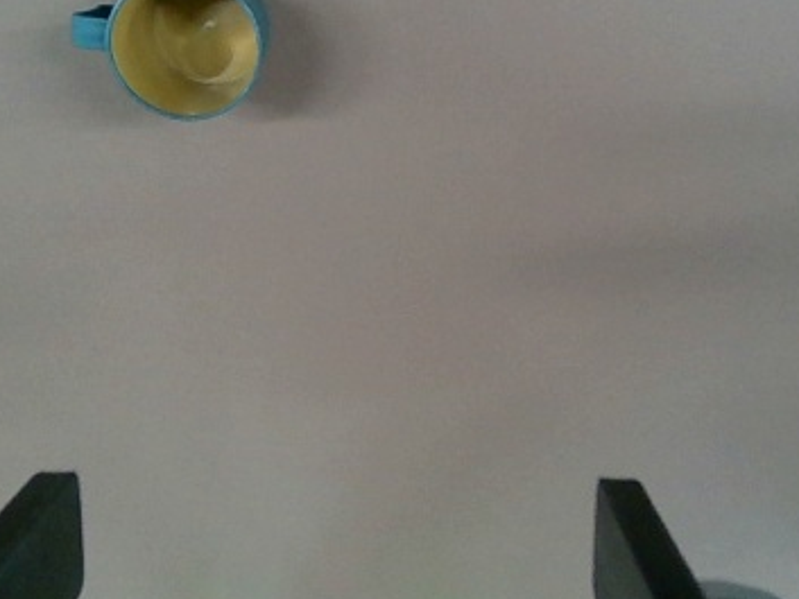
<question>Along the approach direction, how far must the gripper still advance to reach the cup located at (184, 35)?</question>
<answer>That'd be 41.5 centimeters.</answer>
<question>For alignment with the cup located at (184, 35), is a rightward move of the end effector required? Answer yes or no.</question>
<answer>No.</answer>
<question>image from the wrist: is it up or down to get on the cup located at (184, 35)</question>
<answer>Up, in the image.</answer>
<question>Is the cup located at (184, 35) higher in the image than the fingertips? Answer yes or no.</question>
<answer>Yes.</answer>
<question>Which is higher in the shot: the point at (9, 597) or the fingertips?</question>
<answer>The fingertips are higher in the shot.</answer>
